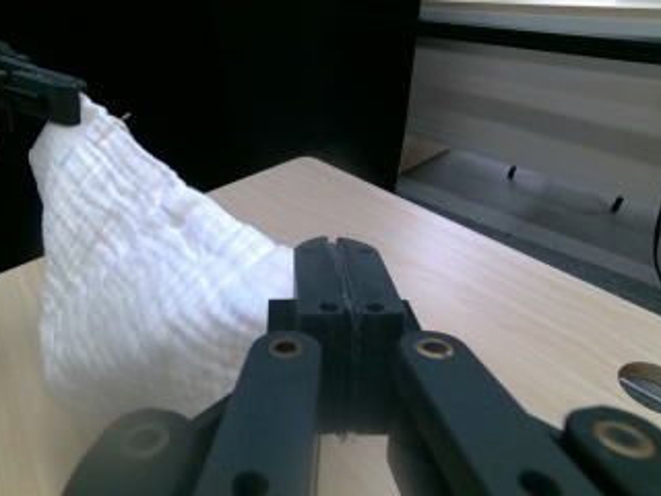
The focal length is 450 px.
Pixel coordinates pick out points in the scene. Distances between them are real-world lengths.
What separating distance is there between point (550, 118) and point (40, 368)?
149.3 centimetres

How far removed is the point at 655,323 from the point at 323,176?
441mm

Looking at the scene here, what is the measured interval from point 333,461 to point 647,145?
4.442 ft

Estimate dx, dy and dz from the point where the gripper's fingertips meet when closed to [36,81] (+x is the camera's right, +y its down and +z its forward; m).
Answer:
(-0.164, -0.102, 0.124)

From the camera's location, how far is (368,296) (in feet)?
0.291

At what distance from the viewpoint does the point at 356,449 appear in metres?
0.327

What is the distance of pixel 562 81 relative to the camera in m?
1.356

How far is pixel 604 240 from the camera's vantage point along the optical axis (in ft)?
5.275

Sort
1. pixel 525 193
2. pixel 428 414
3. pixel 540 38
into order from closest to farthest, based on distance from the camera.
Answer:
pixel 428 414 < pixel 540 38 < pixel 525 193

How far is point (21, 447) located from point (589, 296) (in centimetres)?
51.7

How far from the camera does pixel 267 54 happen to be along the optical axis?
3.703 feet

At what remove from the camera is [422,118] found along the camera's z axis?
1.789m

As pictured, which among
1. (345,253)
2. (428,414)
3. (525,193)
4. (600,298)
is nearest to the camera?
(428,414)

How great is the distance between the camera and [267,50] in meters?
1.123

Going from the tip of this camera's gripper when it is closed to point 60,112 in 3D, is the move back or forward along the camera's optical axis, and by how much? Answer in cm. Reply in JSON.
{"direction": "forward", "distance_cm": 12.9}

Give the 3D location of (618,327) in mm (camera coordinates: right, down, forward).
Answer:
(252, 70, 415)

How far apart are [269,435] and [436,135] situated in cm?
183.0

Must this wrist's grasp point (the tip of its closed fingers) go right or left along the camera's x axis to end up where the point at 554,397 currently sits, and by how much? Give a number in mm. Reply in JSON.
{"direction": "right", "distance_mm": 172}

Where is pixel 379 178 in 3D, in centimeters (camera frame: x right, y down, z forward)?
(16.0, -23.4, 153.6)

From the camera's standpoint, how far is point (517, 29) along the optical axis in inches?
40.29

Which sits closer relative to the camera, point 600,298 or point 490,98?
point 600,298

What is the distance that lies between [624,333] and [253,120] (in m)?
0.998

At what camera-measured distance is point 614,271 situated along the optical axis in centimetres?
147.2

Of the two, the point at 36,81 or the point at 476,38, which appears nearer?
the point at 36,81

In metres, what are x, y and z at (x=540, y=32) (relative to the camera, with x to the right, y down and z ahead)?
(0.441, -0.457, 0.986)

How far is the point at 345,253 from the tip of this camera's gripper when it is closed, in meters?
0.009

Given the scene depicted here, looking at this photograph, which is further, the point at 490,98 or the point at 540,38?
the point at 490,98
